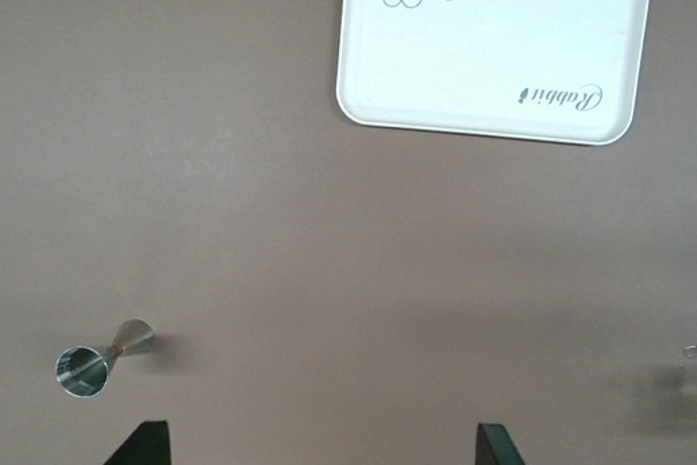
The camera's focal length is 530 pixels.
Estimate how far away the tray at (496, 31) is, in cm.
54.6
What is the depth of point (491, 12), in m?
0.53
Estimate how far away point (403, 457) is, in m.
0.59
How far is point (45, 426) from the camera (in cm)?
58.8
